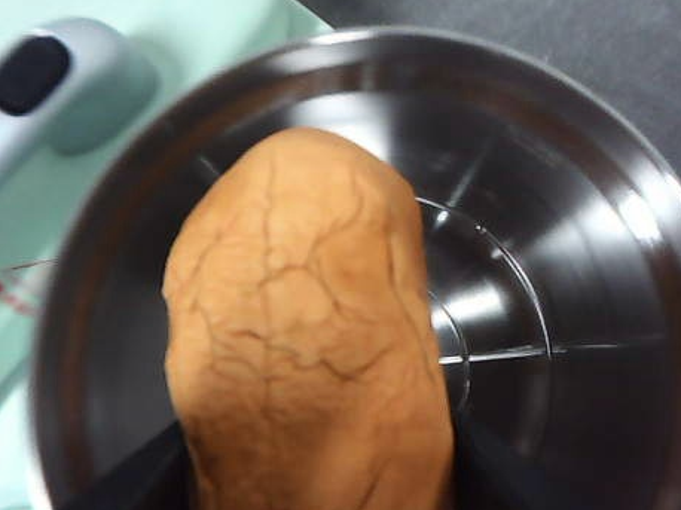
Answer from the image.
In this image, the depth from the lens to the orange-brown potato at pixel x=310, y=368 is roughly 10.7cm.
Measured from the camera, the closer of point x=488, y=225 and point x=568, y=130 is point x=568, y=130.
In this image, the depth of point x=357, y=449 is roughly 10.5cm.
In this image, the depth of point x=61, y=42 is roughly 16.8cm.
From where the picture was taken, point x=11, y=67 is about 16.4cm away.
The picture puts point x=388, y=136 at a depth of 17.9cm.
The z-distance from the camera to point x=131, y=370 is 16.3cm.
